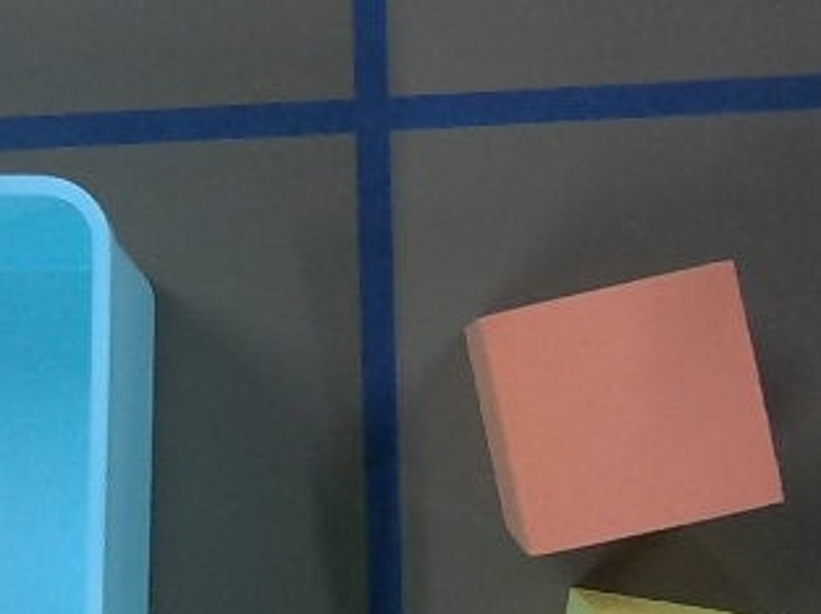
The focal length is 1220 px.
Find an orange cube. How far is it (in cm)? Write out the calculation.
Position in the image: (625, 415)
Endpoints: (597, 291), (650, 527)
Size in the image = √((650 − 597)² + (527 − 291)²) = 242 px
Actual size ≈ 5.9 cm
Depth = focal length × actual size ÷ size in the image = 1220 × 5.9 ÷ 242 = 29.7 cm
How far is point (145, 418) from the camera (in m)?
0.341
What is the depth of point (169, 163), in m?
0.358
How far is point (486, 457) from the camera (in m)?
0.354
